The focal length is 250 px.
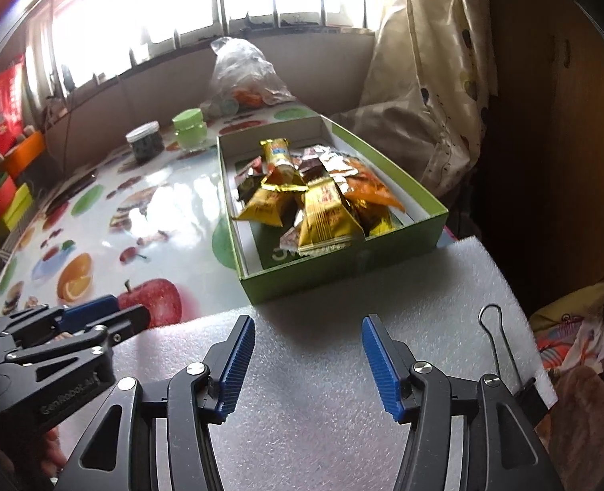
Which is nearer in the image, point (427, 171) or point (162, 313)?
point (162, 313)

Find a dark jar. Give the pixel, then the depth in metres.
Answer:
[145, 142], 0.365 metres

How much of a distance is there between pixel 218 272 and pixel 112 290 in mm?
110

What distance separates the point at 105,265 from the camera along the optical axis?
0.637 ft

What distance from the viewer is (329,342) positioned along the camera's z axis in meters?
0.13

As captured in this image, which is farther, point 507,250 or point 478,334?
point 507,250

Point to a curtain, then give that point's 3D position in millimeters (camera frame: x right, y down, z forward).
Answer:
(428, 104), at (293, -337, 453)

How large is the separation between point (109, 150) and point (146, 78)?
24.2 centimetres

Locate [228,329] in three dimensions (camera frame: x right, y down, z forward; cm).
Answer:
(-4.5, 5.0, 13.8)

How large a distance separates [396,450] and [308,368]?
0.07 meters

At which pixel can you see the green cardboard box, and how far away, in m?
(339, 270), 0.148 m

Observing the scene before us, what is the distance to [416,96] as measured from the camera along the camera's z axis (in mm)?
528

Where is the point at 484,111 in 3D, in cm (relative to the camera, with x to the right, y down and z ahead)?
(44.3, -33.8, 41.2)

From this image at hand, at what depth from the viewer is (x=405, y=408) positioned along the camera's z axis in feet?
0.19

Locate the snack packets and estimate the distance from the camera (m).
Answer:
(318, 200), 0.156 m

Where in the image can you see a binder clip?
[502,352]

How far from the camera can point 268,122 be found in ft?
1.39

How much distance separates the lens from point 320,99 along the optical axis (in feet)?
2.12

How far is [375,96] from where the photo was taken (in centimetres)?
61.2

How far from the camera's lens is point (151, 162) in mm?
370

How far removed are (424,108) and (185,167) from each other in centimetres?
57.7

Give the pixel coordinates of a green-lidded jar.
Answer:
[189,130]

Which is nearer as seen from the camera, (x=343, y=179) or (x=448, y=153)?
(x=343, y=179)
